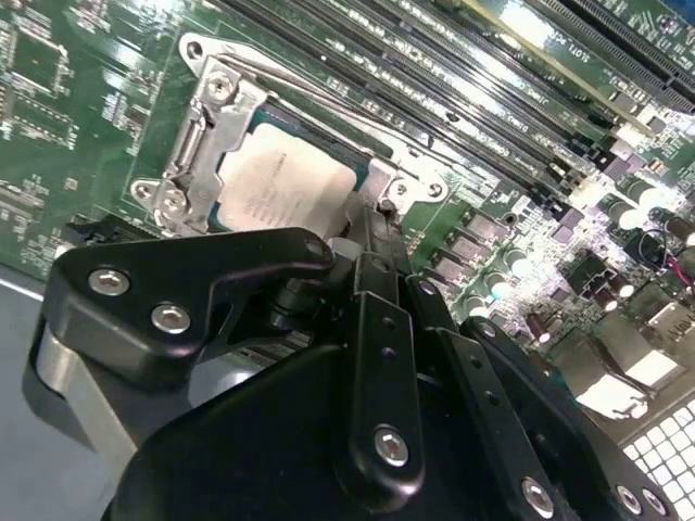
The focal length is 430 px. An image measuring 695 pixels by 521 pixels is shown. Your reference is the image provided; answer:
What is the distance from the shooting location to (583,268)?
0.569ft

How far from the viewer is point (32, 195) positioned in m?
0.166

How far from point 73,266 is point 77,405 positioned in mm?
23

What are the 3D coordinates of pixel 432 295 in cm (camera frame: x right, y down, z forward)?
(2.5, 1.1, 12.4)

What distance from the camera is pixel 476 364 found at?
0.094 metres

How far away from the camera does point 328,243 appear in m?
0.130

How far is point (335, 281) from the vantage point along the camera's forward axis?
0.374 ft

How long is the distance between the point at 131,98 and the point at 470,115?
0.117m

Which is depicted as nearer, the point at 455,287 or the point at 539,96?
the point at 539,96

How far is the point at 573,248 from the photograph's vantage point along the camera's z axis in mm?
171

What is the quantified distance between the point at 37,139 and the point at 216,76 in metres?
0.075

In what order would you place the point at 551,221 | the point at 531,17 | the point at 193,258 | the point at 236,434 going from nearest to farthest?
the point at 236,434
the point at 193,258
the point at 531,17
the point at 551,221

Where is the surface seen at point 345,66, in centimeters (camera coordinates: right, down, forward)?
(0.0, -6.2, 13.9)

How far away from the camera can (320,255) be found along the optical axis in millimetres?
111

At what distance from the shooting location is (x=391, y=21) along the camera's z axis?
0.132 metres

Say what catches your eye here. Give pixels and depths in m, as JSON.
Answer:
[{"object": "cpu", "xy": [280, 185], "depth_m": 0.152}, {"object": "socket", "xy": [204, 124], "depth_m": 0.146}]

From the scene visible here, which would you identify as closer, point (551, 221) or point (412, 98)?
point (412, 98)

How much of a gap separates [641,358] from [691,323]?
2.7 cm
